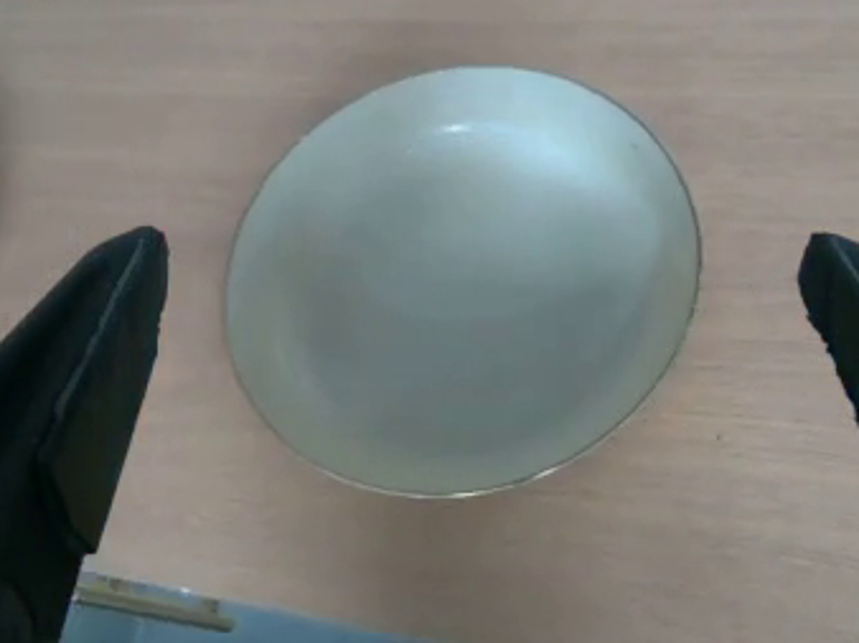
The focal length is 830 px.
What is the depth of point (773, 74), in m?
0.301
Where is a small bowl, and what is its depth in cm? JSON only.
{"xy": [468, 260], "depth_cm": 28.4}
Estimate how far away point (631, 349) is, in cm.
25.3
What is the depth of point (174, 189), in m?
0.332
